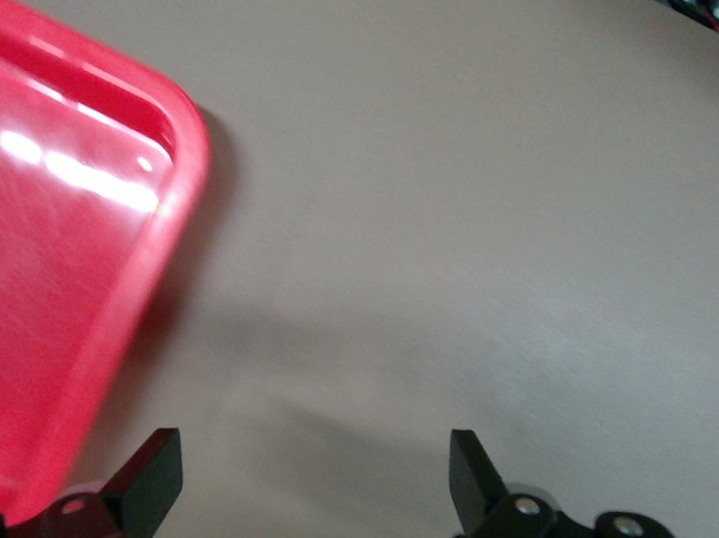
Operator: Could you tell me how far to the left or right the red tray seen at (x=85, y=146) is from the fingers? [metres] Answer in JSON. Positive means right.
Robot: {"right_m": -0.116}
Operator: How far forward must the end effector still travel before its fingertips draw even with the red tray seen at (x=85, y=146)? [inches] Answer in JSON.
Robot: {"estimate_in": 2.7}
